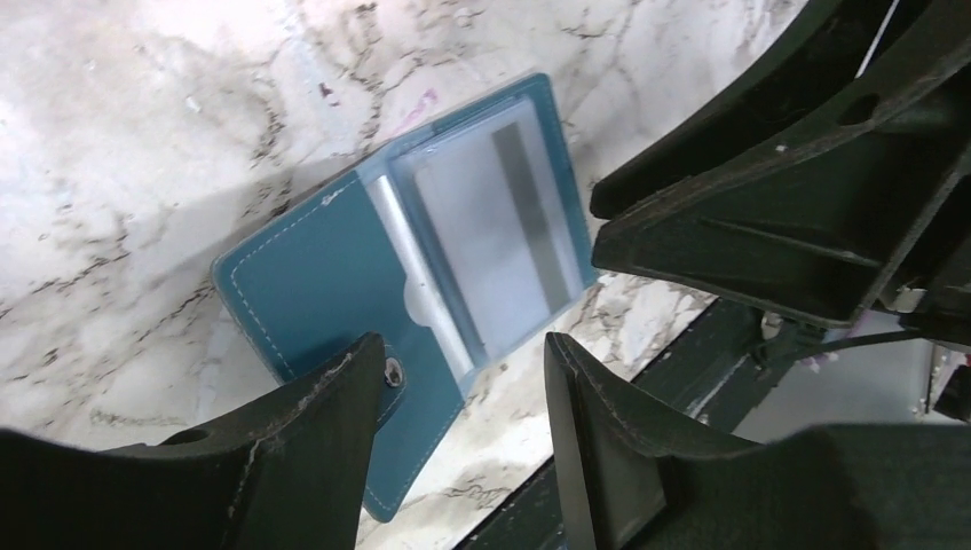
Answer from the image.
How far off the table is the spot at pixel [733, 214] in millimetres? 94
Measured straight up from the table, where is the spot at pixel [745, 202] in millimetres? 97
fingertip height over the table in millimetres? 55
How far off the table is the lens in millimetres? 172
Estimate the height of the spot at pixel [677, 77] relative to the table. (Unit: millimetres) 0
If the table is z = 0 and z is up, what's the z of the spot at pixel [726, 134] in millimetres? 75
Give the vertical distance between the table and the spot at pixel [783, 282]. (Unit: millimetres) 102
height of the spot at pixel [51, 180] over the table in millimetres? 0
